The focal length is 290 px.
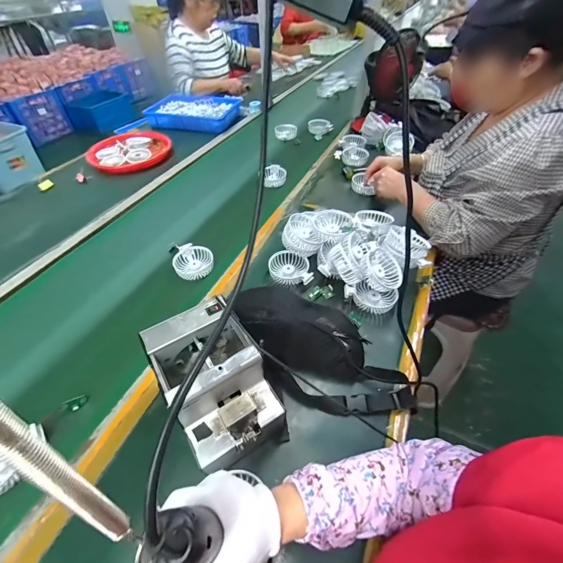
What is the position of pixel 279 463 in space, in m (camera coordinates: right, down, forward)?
(-0.002, 0.278, 0.448)

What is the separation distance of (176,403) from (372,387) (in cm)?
41.1

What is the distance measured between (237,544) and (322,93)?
5.433 ft

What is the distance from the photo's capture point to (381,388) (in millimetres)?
502

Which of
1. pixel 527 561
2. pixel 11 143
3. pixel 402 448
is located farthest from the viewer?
pixel 11 143

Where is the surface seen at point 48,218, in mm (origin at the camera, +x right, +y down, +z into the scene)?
(-748, -203, 944)

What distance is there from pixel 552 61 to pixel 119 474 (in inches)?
38.78

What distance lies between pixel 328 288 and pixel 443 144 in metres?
0.543

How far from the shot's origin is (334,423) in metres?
0.472

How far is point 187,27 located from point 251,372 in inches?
63.16

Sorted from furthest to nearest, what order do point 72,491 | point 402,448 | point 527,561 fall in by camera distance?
point 402,448, point 527,561, point 72,491

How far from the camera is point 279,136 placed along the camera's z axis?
3.653ft

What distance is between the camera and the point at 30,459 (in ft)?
0.304

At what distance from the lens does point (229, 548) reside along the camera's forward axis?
24.5 cm

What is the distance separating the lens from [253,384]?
16.85 inches

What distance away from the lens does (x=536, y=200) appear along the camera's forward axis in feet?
1.817

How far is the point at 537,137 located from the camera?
51.0cm

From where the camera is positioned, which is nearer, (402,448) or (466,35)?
(402,448)

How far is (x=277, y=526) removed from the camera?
278mm

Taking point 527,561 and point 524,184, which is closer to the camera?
point 527,561

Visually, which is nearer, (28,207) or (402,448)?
(402,448)

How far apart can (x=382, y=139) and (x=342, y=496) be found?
105.4cm

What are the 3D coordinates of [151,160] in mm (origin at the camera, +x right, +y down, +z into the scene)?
(-468, -436, 1060)
